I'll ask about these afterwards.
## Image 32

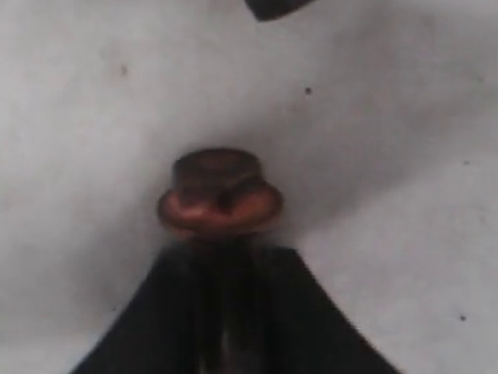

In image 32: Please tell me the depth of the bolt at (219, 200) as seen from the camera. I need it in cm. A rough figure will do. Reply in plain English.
Roughly 11 centimetres from the viewpoint.

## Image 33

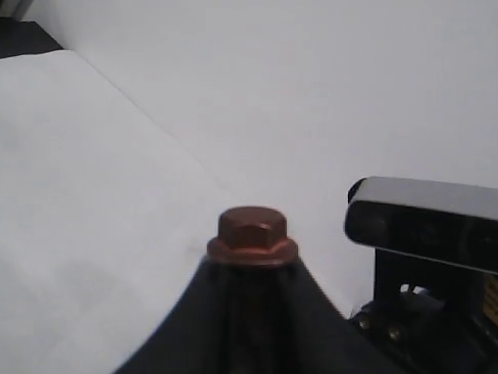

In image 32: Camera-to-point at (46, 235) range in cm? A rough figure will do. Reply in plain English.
About 12 centimetres.

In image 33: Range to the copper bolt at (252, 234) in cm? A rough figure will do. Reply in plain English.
Around 11 centimetres.

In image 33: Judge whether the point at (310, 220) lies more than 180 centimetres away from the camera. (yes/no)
no

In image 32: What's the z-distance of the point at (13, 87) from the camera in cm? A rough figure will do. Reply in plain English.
Depth: 11 centimetres.

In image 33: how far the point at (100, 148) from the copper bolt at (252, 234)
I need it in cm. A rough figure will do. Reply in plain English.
~54 centimetres

